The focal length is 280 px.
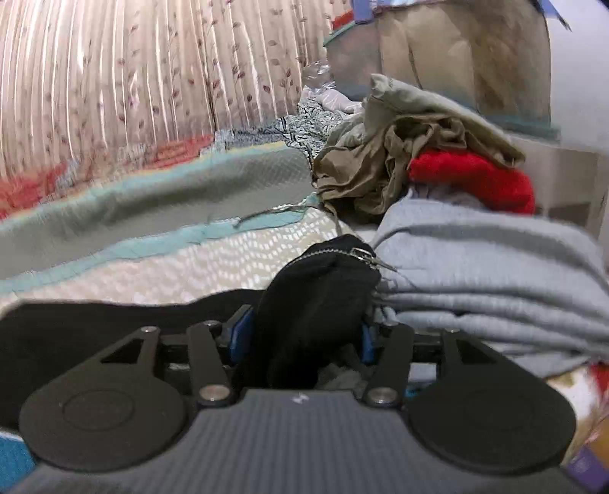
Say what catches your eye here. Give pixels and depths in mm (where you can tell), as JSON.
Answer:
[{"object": "folded grey garment", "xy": [487, 274]}, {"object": "black pants", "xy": [320, 289]}, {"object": "red garment", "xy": [476, 179]}, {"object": "curtain", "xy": [133, 76], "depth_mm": 1057}]

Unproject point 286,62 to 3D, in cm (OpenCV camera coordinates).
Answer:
(-6.3, -92.0, 123.1)

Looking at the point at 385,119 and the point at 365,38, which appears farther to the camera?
the point at 365,38

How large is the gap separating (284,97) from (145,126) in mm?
733

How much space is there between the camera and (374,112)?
333mm

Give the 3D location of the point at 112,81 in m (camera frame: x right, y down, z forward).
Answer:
(-0.947, -0.821, 1.024)

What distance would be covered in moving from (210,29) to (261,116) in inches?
21.89

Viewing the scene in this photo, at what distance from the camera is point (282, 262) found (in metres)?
0.372

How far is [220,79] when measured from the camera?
119.8 centimetres

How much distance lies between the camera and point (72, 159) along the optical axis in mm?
1104

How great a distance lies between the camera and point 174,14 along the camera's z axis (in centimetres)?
97.0

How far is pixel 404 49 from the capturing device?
566 millimetres

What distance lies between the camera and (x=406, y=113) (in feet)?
1.016

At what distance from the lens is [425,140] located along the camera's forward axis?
0.291m

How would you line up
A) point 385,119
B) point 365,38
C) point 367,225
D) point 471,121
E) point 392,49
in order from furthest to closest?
point 365,38 → point 392,49 → point 367,225 → point 385,119 → point 471,121

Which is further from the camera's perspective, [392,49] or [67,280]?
[392,49]

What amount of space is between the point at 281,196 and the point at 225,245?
0.225 m

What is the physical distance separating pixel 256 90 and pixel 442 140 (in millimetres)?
1241
